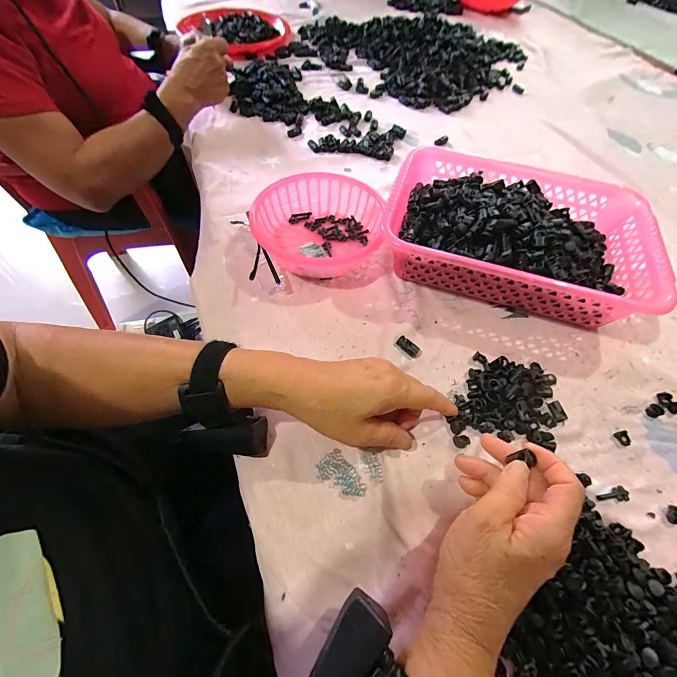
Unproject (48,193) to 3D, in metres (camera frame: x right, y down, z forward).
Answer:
(-0.471, -0.236, 0.560)

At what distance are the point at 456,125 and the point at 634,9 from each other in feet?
3.754

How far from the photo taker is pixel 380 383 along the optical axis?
277mm

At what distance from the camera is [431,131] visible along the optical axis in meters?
0.640

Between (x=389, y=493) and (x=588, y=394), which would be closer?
(x=389, y=493)

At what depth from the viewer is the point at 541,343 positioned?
1.301 ft

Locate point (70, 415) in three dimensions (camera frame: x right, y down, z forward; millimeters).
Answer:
(-209, 61, 269)

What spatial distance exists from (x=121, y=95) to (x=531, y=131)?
80.4cm

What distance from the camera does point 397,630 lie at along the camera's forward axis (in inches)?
9.82

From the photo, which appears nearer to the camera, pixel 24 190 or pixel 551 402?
pixel 551 402

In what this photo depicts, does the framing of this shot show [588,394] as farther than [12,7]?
No

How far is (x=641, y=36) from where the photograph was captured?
3.394 feet

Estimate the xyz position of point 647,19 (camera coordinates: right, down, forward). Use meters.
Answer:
(0.990, -1.022, 1.102)

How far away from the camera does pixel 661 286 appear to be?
0.358 meters

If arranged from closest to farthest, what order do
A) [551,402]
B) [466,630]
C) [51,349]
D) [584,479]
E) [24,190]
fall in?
1. [466,630]
2. [51,349]
3. [584,479]
4. [551,402]
5. [24,190]

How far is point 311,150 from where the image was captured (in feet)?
1.903

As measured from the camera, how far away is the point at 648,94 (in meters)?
0.782

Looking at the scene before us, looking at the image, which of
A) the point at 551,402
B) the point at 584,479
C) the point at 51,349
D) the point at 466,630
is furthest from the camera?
the point at 551,402

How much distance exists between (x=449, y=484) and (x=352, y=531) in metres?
0.095

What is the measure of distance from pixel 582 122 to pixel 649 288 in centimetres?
52.3

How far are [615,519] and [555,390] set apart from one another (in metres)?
0.121

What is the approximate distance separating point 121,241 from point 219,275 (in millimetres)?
426

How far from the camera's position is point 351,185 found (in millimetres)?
466
